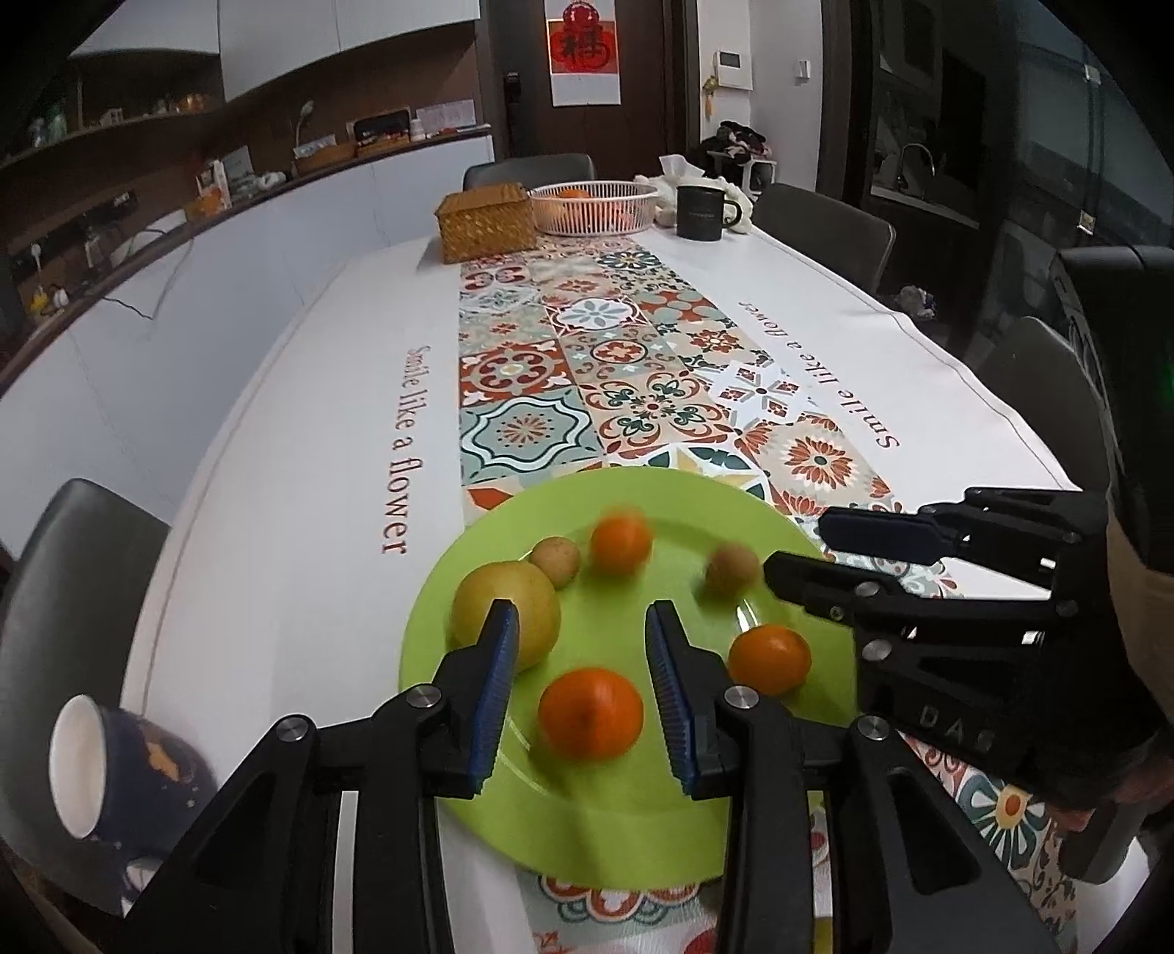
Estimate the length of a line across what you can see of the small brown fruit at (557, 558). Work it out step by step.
True span ≈ 2.4 cm
Opposite edges: (541, 541), (575, 576)
Span in the image = √((575 - 541)² + (576 - 541)²) = 49 px
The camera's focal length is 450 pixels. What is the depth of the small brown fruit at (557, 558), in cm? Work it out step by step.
Depth = focal length · true span / span in the image = 450 · 2.4 / 49 = 22.0 cm
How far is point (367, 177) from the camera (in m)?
1.213
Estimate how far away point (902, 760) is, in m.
0.053
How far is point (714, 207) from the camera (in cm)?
62.8
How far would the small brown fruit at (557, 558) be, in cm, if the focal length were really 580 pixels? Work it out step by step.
Depth = focal length · true span / span in the image = 580 · 2.4 / 49 = 28.4 cm
